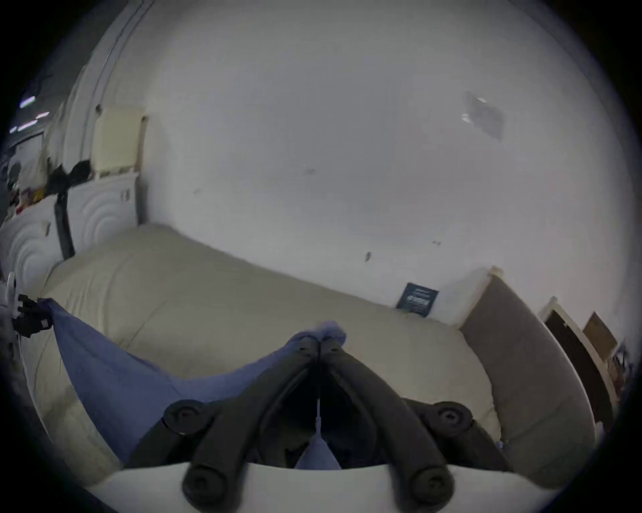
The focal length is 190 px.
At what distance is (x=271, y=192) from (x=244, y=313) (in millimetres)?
520

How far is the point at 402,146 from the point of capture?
2.007 ft

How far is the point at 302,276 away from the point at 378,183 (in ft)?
1.77

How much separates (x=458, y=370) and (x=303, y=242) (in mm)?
820

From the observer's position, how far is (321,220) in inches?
31.35

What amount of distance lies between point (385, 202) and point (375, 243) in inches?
7.03

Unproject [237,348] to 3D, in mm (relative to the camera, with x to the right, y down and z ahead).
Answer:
(-230, 252, 455)

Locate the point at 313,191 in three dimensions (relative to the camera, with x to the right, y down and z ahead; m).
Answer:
(-0.032, -0.274, 0.759)

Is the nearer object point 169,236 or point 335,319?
point 335,319

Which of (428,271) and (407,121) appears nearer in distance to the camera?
(407,121)

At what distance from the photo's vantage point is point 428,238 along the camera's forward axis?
720mm

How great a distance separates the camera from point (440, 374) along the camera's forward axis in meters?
0.47

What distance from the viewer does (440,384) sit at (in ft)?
1.41

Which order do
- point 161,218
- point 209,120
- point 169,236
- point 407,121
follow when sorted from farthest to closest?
point 161,218
point 169,236
point 209,120
point 407,121

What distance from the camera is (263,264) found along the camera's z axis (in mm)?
933

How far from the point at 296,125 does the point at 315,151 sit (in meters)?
0.15

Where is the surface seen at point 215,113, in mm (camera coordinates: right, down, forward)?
(-548, -745, 697)

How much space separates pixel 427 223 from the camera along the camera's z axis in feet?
2.30

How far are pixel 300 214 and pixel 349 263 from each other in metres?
0.31

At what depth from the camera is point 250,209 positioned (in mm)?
848

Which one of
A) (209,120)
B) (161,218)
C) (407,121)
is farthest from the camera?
(161,218)

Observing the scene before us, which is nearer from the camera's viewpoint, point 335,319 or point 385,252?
point 335,319

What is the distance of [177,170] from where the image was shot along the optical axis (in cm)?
86.4
